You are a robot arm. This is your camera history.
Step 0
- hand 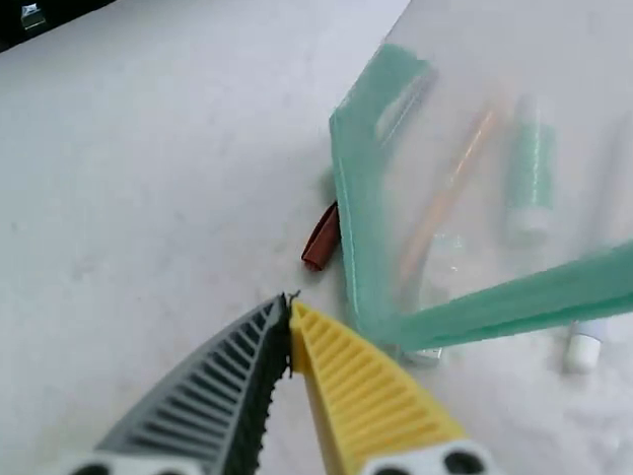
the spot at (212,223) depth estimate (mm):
257
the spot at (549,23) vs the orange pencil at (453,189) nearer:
orange pencil at (453,189)
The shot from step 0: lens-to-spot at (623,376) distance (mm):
188
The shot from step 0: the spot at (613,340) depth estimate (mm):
195
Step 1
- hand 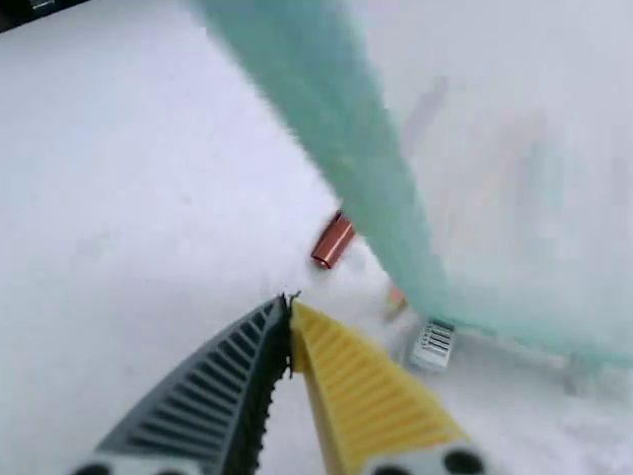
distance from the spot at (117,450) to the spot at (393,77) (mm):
264
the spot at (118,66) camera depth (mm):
323
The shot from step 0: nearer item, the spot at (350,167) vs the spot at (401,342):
spot at (401,342)
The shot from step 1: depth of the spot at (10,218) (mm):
273
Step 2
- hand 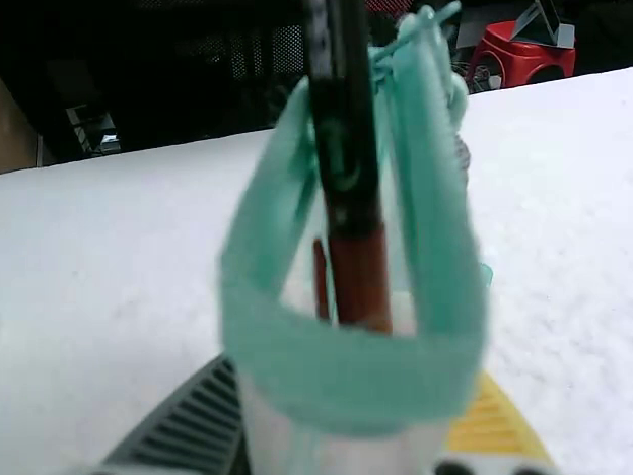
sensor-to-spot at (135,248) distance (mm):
368
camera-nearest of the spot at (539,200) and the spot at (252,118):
spot at (539,200)
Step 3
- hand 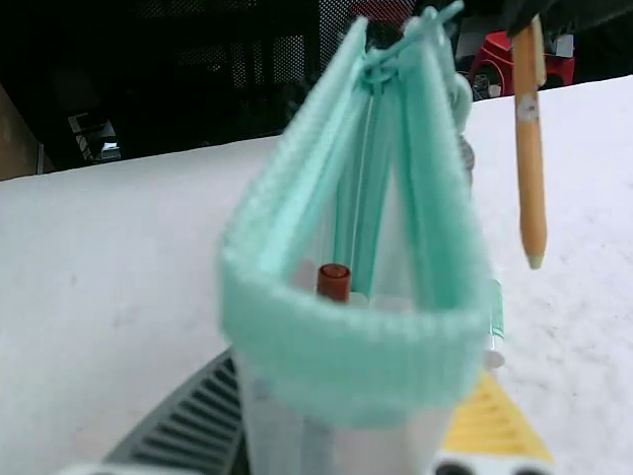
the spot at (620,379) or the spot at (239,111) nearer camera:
spot at (620,379)
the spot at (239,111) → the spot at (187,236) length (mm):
307
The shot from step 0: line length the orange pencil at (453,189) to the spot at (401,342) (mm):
91
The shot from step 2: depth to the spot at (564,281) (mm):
332
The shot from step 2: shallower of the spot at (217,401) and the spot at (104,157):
spot at (217,401)
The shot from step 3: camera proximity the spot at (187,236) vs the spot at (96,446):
spot at (96,446)
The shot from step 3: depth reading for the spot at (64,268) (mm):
357
